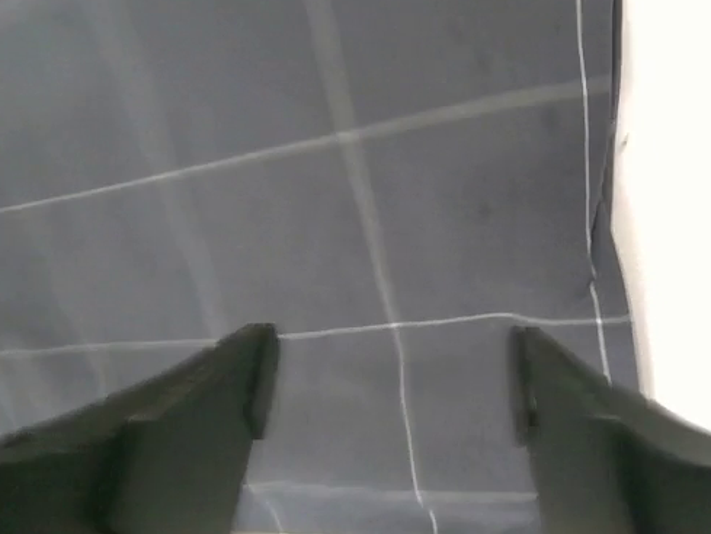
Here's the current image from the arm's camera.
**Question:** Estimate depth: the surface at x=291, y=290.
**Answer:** 29.1 centimetres

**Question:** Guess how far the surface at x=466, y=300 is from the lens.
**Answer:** 25.5 centimetres

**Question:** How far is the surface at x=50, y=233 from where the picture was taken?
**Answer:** 34.4 centimetres

